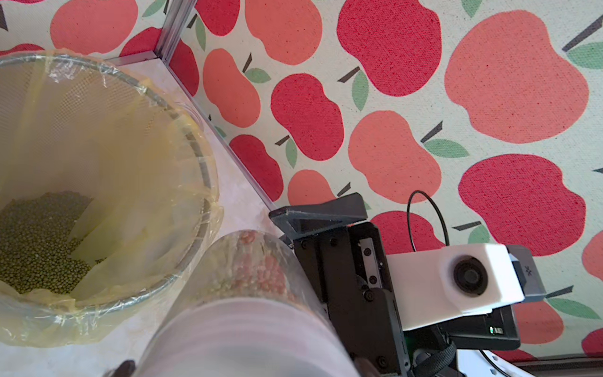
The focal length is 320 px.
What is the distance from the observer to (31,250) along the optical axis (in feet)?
1.196

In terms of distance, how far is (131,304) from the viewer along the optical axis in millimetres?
222

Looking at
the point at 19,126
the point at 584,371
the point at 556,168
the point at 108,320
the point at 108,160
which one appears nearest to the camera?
the point at 108,320

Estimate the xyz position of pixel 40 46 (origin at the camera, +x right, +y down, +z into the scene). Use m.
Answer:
(-0.464, -0.237, 0.491)

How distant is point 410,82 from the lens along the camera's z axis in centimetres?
58.5

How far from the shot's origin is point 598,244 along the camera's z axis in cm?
58.0

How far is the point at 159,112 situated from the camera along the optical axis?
0.325 m

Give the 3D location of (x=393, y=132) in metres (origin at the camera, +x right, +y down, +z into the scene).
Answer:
(0.162, -0.097, 0.631)

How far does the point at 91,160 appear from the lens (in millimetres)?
377

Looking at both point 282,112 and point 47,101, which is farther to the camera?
point 282,112

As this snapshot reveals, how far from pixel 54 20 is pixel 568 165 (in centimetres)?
84.4

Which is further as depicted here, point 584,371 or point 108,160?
point 584,371

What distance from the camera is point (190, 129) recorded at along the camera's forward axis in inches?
12.86

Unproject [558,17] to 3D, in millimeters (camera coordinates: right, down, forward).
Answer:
(325, -207, 485)

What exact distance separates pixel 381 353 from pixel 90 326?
0.201 meters

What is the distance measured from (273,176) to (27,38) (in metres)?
0.551

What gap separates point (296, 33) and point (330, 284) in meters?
0.528

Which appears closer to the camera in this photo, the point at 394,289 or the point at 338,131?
the point at 394,289

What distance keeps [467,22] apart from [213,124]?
56.1cm

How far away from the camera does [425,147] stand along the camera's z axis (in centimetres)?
62.0

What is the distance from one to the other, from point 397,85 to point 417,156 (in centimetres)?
12.7

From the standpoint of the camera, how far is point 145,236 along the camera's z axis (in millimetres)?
320

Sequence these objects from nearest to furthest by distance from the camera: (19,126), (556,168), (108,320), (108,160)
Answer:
(108,320) < (19,126) < (108,160) < (556,168)
